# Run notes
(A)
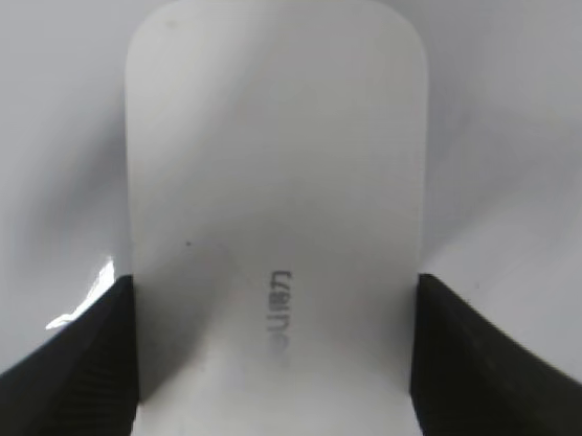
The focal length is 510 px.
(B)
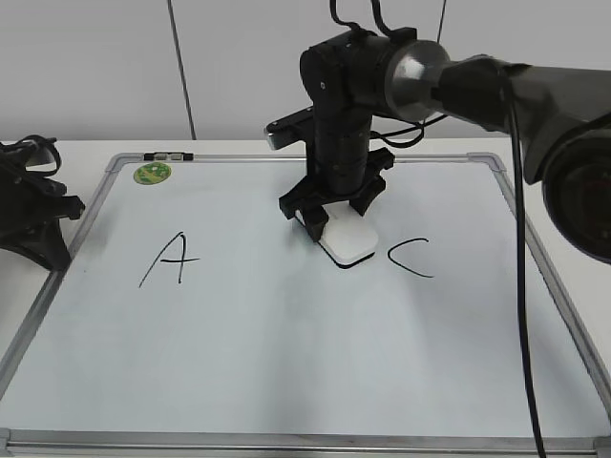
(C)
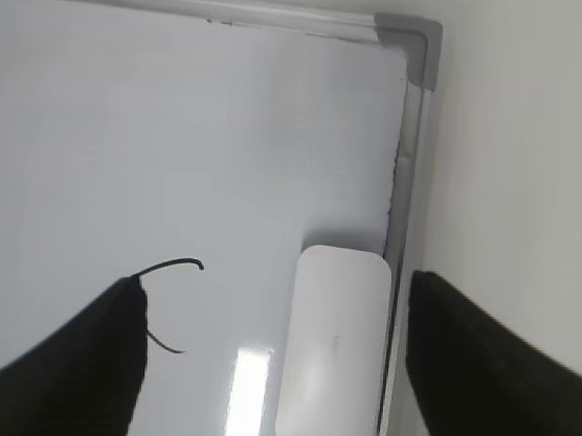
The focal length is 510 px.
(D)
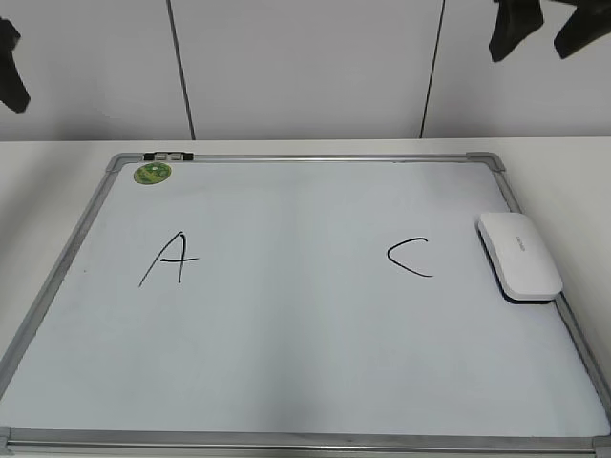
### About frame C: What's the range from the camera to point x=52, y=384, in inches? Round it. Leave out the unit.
3

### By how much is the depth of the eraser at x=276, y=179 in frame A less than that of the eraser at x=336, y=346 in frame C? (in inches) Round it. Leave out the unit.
10

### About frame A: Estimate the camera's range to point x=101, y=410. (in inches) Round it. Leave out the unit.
3

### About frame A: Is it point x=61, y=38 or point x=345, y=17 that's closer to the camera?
point x=345, y=17

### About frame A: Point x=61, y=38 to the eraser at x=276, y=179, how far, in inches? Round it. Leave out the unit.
3

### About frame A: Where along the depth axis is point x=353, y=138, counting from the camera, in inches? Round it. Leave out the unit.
4

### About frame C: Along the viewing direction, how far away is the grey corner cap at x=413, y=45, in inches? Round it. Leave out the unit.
14

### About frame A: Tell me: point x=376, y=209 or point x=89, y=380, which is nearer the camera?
point x=89, y=380

